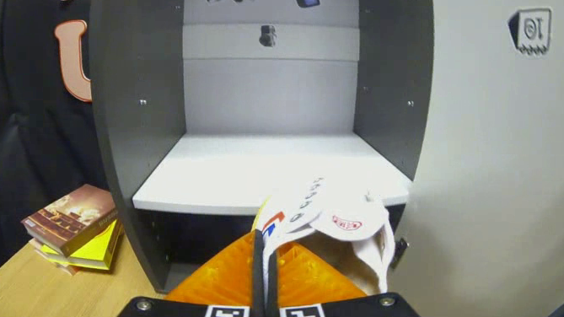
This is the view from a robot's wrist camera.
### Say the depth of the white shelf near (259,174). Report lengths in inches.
13.9 in

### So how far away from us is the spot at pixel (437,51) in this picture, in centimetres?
23.0 cm

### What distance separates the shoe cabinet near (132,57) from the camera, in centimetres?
25.6 cm

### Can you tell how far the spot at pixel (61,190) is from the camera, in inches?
30.1 in

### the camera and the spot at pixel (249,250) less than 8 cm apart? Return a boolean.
false

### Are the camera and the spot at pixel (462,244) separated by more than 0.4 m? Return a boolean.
false

